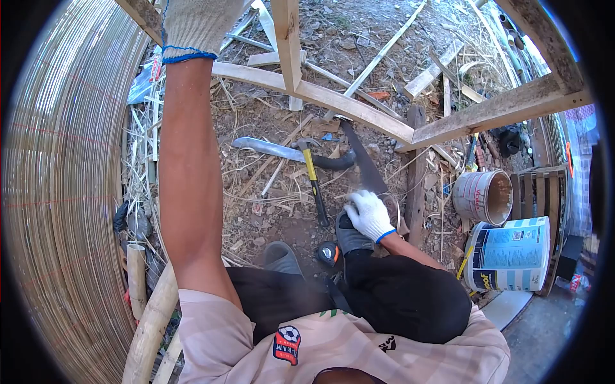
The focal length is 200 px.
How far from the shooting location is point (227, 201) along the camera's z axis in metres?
0.591

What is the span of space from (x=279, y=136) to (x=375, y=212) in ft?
1.202

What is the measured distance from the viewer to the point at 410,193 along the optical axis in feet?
1.823

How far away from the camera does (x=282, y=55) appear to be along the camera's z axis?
1.060 feet

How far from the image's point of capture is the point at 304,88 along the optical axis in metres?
0.497

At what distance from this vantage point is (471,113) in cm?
25.5

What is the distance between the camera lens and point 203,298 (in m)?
0.161

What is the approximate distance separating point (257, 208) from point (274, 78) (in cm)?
39.3

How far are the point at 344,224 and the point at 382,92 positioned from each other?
47.4 centimetres

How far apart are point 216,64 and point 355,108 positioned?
450 mm

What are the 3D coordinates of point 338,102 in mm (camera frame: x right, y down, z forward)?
(91, -235, 496)

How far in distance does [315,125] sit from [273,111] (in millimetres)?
144

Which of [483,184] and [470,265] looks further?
[470,265]

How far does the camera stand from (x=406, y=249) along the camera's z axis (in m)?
0.405

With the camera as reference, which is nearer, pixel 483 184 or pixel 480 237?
pixel 483 184

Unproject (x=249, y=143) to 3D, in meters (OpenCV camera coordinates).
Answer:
(-0.171, -0.143, 0.589)

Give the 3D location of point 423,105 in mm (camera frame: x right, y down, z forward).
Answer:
(440, -310, 584)

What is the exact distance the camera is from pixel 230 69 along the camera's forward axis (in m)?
0.490

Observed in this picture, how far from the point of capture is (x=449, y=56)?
0.554 metres

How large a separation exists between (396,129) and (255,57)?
54.0cm
